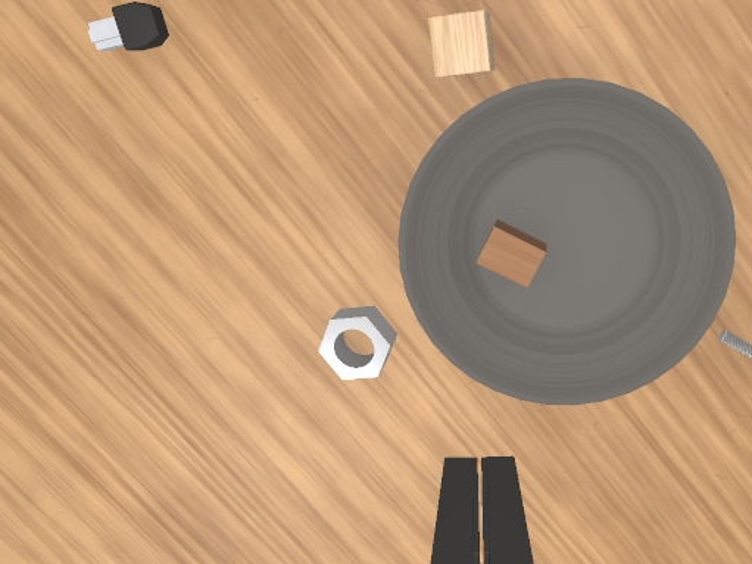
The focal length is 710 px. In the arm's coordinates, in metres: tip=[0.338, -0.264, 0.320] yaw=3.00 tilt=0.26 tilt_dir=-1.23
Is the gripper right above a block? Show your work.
Block: pixel (512, 254)
Where the gripper would land: (531, 228)
Offset right in the picture ≈ -0.007 m
Offset up in the picture ≈ -0.008 m
Picture right, in the arm's axes = (cos(yaw), sin(yaw)) = (cos(3.00), sin(3.00)) = (-0.990, 0.141)
Picture up, in the arm's axes = (-sin(yaw), cos(yaw)) = (-0.141, -0.990)
Move = offset right · picture right + offset up · picture up = -0.007 · (-0.990, 0.141) + (-0.008) · (-0.141, -0.990) = (0.008, 0.007) m
Target = tip + move = (0.338, -0.264) + (0.008, 0.007) = (0.346, -0.257) m
Distance to move = √(0.008² + 0.007²) = 0.011 m
Lined up (within 0.02 m)? 0.011 < 0.02, so yes
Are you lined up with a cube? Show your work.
Cube: pixel (461, 43)
Where the gripper would land: (531, 228)
Offset right in the picture ≈ -0.028 m
Offset up in the picture ≈ 0.081 m
Picture right, in the arm's axes = (cos(yaw), sin(yaw)) = (cos(3.00), sin(3.00)) = (-0.990, 0.141)
Picture up, in the arm's axes = (-sin(yaw), cos(yaw)) = (-0.141, -0.990)
Move = offset right · picture right + offset up · picture up = -0.028 · (-0.990, 0.141) + 0.081 · (-0.141, -0.990) = (0.016, -0.084) m
Target = tip + move = (0.338, -0.264) + (0.016, -0.084) = (0.354, -0.348) m
Distance to move = √(0.016² + (-0.084)²) = 0.086 m
Lined up (within 0.02 m)? 0.086 ≥ 0.02, so no
